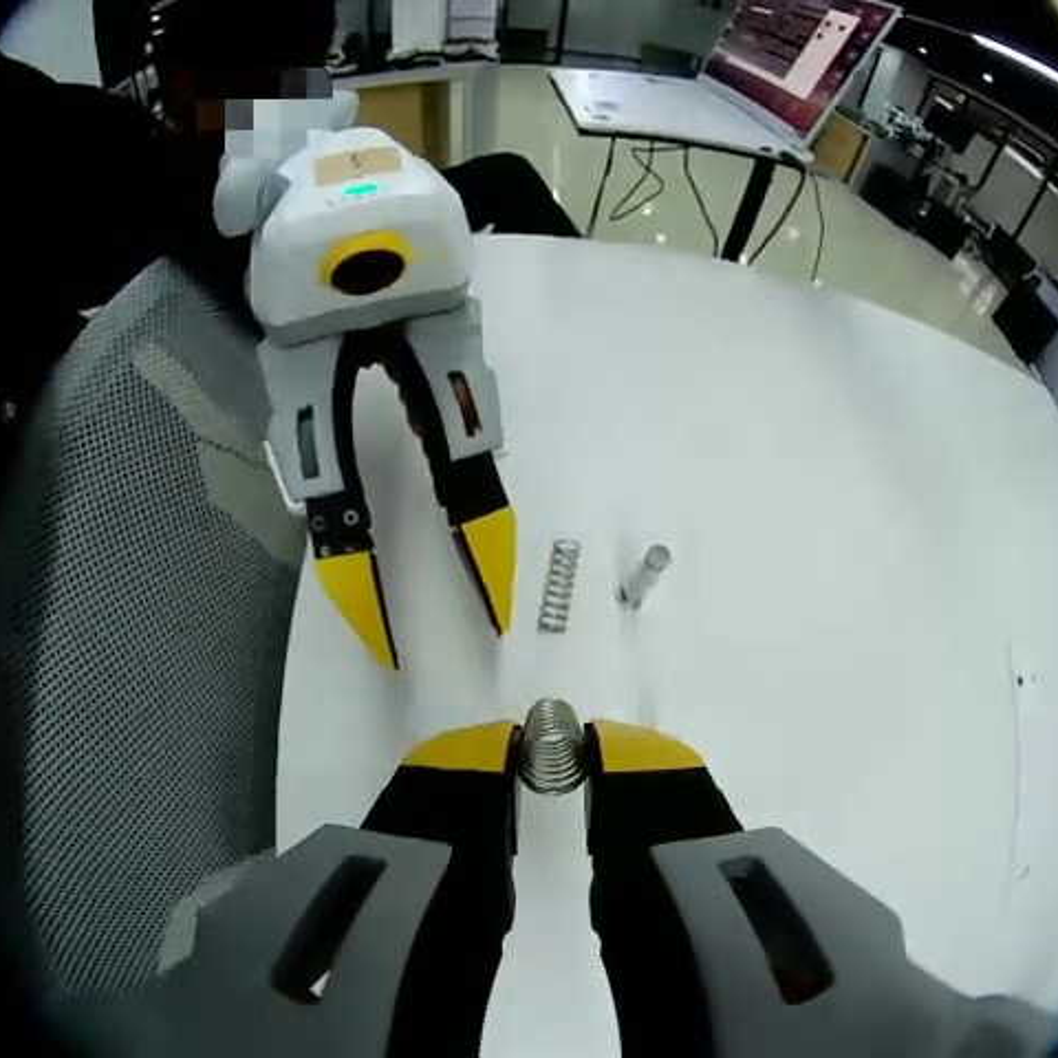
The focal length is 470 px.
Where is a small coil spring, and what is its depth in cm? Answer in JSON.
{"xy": [558, 585], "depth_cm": 25.6}
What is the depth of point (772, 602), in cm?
25.9
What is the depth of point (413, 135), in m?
1.472
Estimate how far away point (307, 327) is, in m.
0.130
